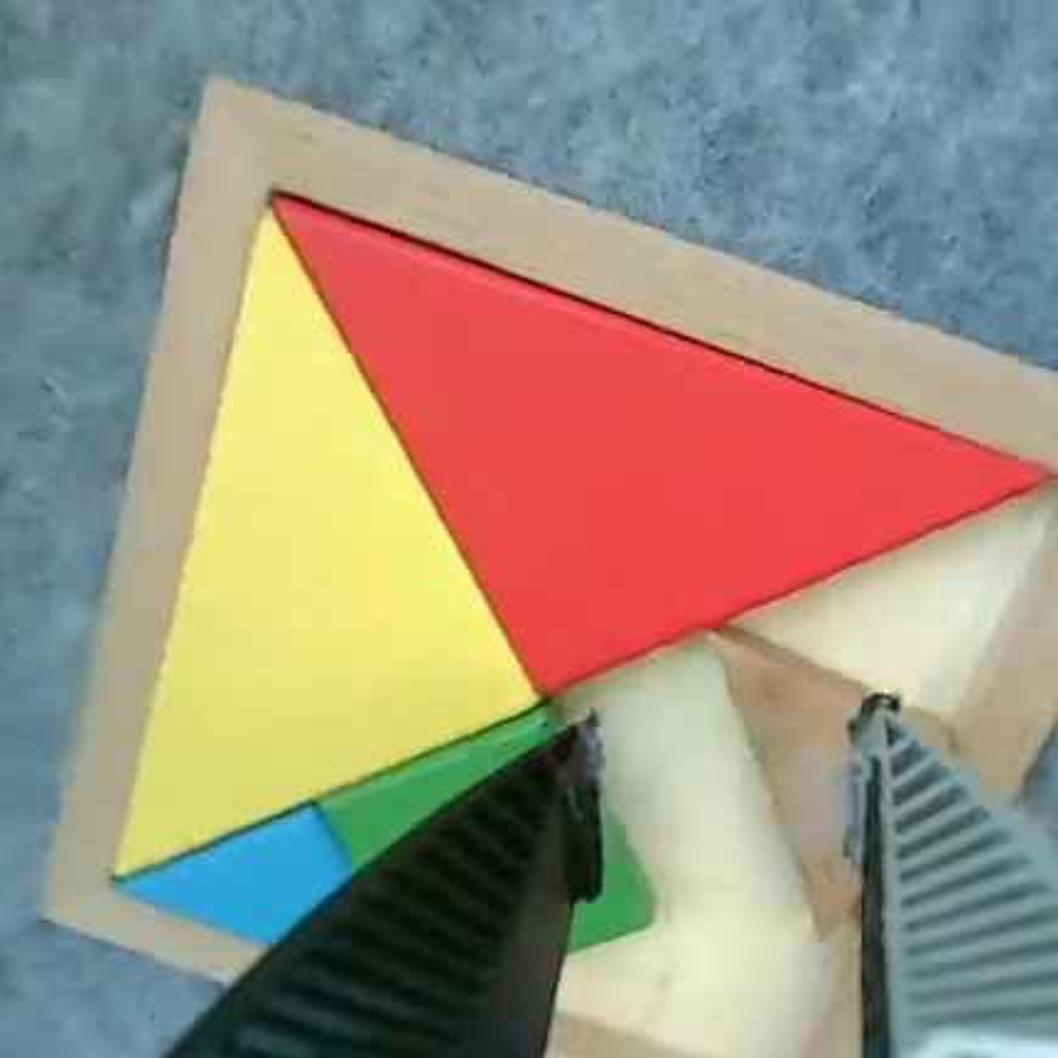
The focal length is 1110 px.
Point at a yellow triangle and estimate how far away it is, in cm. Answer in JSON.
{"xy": [335, 649], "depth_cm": 14.6}
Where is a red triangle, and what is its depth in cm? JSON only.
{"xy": [634, 484], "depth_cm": 13.5}
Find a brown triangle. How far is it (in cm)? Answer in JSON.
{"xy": [794, 700], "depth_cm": 14.4}
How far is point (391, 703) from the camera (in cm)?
14.7
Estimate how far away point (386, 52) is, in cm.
13.3
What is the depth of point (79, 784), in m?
0.158
